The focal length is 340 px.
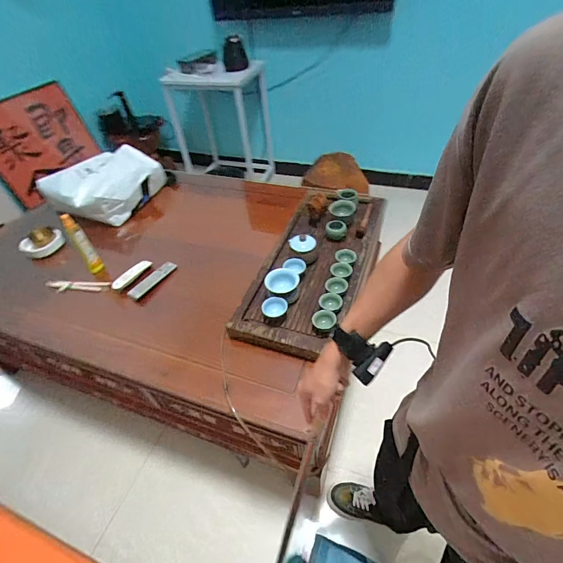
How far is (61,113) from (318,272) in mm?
1814

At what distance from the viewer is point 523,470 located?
0.25 metres

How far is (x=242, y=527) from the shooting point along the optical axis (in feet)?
3.60

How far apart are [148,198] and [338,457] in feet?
4.08

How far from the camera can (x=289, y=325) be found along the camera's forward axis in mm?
899

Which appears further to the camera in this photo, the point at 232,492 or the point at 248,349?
the point at 232,492

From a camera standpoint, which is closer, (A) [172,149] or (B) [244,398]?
(B) [244,398]

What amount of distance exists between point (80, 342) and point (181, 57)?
6.057 ft

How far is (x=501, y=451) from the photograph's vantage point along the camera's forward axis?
26.7 cm

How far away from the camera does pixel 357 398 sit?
108.8 centimetres

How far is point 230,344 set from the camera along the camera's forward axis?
35.93 inches

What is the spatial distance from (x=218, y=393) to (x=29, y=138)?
1.85 m

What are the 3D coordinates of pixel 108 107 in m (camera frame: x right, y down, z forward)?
(-1.119, -1.122, 2.189)

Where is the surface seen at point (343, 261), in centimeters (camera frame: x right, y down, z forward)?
(18.3, -6.0, 100.3)

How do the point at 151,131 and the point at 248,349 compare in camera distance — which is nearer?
the point at 248,349

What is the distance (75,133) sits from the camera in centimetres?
196.9

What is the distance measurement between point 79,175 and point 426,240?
54.77 inches

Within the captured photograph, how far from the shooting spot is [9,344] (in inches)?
42.38

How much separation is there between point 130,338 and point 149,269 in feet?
0.85

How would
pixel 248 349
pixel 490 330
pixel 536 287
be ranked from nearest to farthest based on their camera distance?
pixel 536 287, pixel 490 330, pixel 248 349

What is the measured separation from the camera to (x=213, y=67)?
179.1 centimetres

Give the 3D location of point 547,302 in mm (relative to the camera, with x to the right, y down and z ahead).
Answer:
(162, 13, 206)

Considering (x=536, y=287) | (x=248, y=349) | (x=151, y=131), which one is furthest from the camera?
(x=151, y=131)
